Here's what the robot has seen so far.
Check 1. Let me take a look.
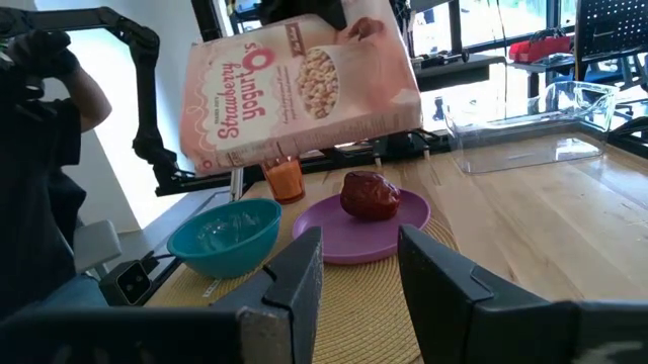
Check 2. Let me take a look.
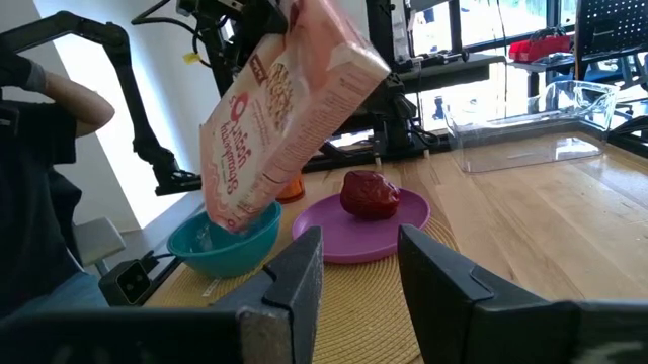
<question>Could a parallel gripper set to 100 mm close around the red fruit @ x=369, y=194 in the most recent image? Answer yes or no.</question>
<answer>yes</answer>
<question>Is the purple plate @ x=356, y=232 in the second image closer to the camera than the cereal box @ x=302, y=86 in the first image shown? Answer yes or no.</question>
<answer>no</answer>
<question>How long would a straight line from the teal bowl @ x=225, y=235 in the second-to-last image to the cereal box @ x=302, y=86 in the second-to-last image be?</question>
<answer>254 mm</answer>
